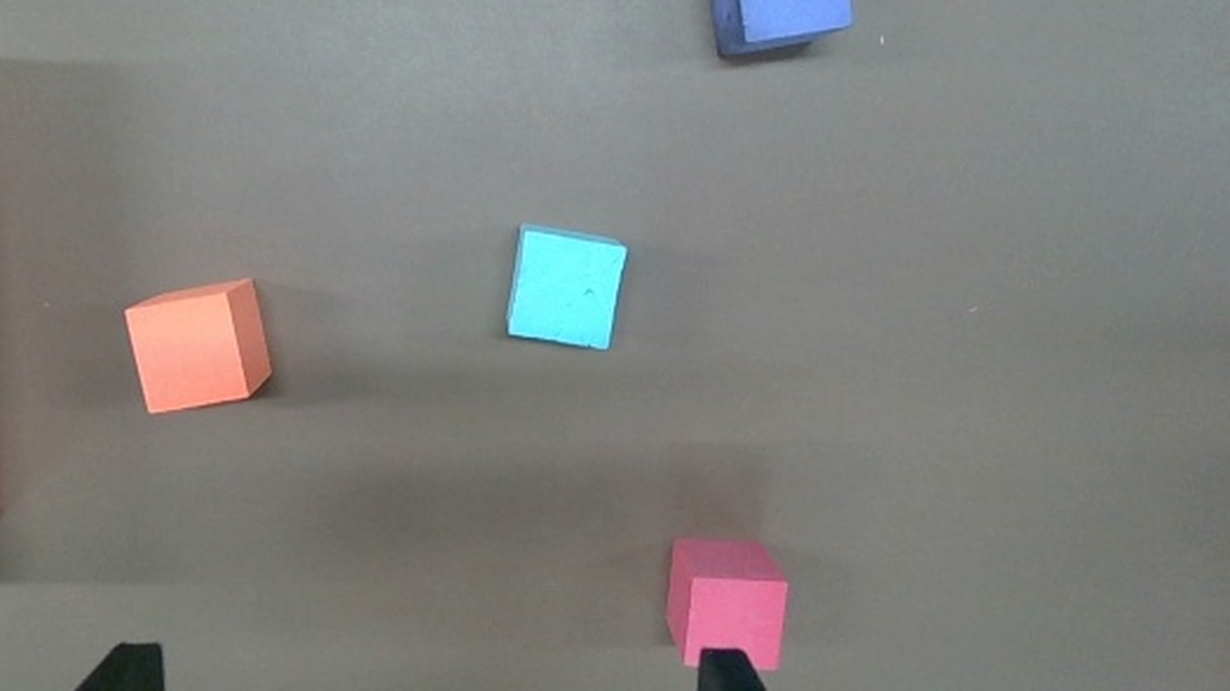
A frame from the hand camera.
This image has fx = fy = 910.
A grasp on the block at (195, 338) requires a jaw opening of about 0.074 meters.
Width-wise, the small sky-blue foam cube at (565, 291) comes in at 0.058 meters.
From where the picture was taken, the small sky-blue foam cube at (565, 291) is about 0.511 meters away.
